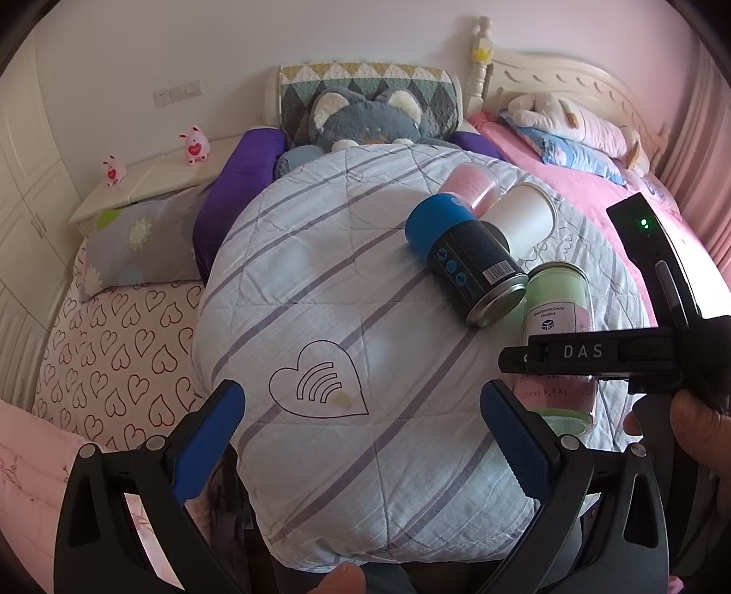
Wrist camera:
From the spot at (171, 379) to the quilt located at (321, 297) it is 24.6 in.
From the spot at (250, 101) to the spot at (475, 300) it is 49.8 in.
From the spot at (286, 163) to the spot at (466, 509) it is 34.3 in.
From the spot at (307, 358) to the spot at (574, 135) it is 54.9 in.
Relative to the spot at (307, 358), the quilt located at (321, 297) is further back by 1.4 in.
